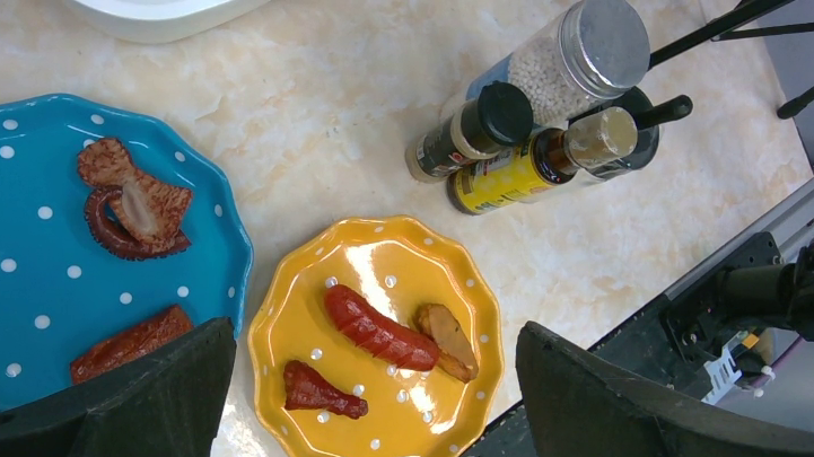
Direction to move the gripper sideways, away from the yellow plate at x=384, y=451: left.
Best lateral move for the gripper to clear the blue plate at x=8, y=292: right.
The gold pourer cap at x=600, y=134 is offset from the jar at x=579, y=62, in the camera's directions, by 0.8 centimetres right, 4.3 centimetres down and 0.7 centimetres back.
